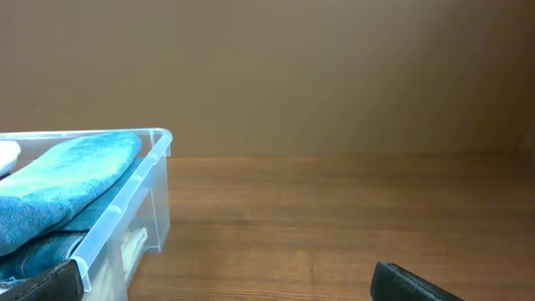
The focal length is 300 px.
end effector to the container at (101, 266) axial ... 10 cm
the container lateral position vs fingertips ... 10 cm left
